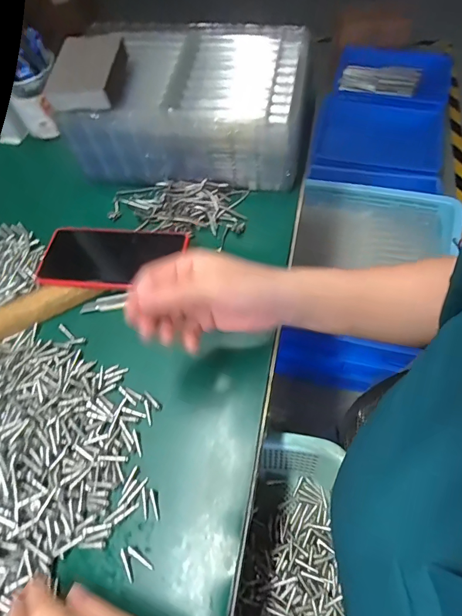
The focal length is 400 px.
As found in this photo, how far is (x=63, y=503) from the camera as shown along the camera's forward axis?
1.087 ft

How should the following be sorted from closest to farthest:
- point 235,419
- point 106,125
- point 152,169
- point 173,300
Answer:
1. point 173,300
2. point 235,419
3. point 106,125
4. point 152,169

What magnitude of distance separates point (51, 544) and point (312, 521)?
26.7 centimetres

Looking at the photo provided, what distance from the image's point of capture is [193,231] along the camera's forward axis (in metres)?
0.472

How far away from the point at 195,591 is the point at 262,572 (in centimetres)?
12.5

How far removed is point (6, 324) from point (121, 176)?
0.226m

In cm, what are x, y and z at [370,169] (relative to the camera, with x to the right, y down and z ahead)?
(42.6, -42.0, 120.8)

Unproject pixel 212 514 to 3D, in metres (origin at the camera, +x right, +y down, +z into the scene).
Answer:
(-0.015, 0.172, 0.324)

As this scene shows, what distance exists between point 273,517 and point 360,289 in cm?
27.7

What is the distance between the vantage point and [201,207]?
0.480 m

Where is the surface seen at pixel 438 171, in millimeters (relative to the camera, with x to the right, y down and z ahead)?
(627, -412, 1194)

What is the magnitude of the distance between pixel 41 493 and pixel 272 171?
0.400 m

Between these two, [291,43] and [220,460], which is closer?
[220,460]

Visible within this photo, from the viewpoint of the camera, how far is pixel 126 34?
489 millimetres

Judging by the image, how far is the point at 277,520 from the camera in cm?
43.3

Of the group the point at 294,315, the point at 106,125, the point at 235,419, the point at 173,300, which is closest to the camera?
the point at 173,300

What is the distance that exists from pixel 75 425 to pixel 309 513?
0.894 ft

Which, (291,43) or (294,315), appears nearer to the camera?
(294,315)

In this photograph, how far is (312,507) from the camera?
1.443 feet

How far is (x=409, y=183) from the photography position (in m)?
1.178

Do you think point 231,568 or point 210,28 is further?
point 210,28

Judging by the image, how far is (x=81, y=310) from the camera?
43.3 cm

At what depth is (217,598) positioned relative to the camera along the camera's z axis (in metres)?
0.297
